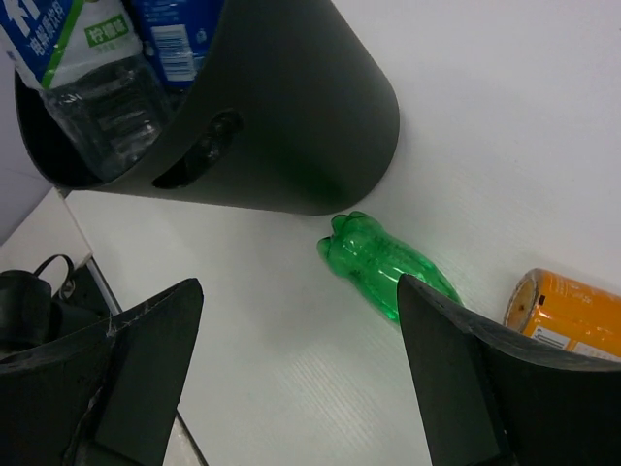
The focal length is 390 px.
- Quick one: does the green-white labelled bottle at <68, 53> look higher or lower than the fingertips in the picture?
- Higher
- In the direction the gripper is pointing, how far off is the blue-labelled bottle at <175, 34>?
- About 15.0 cm
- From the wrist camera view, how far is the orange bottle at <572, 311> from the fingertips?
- About 19.1 cm
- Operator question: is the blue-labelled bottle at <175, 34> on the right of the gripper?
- No
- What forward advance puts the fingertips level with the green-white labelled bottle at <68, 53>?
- About 12.4 cm
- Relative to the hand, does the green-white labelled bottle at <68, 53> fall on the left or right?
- Left
